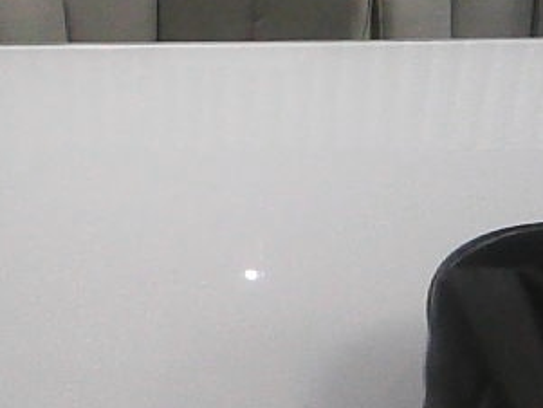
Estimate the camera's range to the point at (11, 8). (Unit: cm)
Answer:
101.4
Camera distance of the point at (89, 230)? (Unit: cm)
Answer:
57.6
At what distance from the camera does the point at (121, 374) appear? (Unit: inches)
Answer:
18.2
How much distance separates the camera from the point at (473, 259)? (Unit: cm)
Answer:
42.1
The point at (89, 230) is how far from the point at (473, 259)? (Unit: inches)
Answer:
10.3
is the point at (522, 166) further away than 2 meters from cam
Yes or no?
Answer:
no
